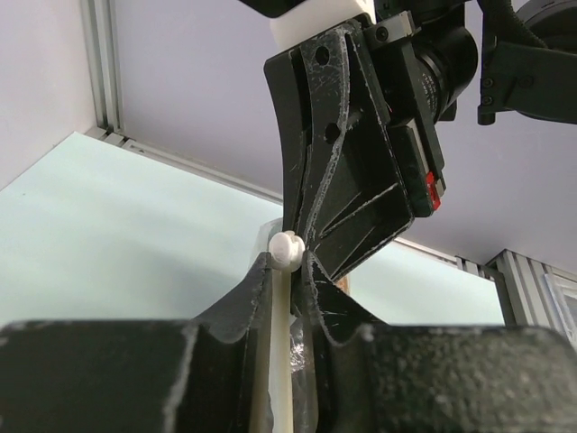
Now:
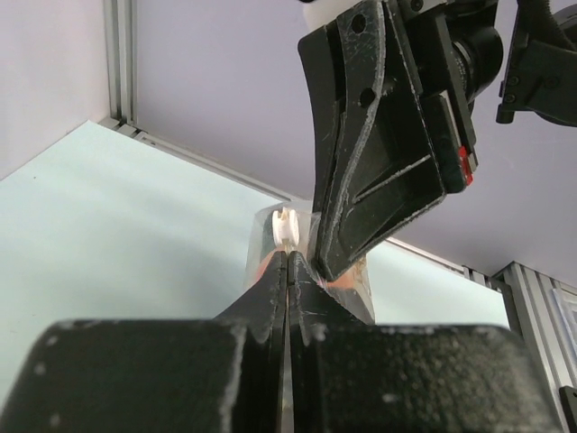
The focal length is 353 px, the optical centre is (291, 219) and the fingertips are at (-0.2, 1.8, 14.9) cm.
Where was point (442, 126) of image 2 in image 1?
[409, 156]
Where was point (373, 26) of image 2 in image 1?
[337, 60]
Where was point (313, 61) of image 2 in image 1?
[279, 87]
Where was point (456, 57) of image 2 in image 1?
[424, 75]
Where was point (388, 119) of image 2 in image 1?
[356, 147]
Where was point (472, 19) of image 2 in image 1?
[439, 23]
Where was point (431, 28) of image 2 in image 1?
[397, 57]
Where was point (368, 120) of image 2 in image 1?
[333, 157]
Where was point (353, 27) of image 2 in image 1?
[318, 58]
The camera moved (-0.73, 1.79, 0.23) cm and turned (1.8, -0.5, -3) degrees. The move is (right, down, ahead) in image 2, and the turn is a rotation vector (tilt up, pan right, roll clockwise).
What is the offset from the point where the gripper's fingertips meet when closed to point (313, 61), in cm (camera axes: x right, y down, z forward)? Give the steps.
Match in image 1: (279, 87)
Lens distortion: small
Corrected for the turn = (279, 87) rotated by (-1.8, 0.5, 3) degrees = (289, 99)
Disparity in y = 99 - 61 = 38 px
Pixels from centre = 99 - 219 = -120 px
Depth = (focal length · move down - pixels from centre · move ahead) / disparity = (353 · 1.79 - (-120) · 0.23) / 38 = (631.87 - (-27.6)) / 38 = 659.47 / 38 = 17.4 cm
Right of the camera = (x - centre x) · depth / focal length = (313 - 291) · 17.4 / 353 = 1.1 cm
Down from the camera = (y - centre y) · depth / focal length = (61 - 219) · 17.4 / 353 = -7.8 cm
From the fingertips = (right, down, depth) - fingertips = (1.1, -7.8, 17.4) - (-0.2, 1.8, 14.9) = (1.3, -9.6, 2.5) cm
Between the fingers? no
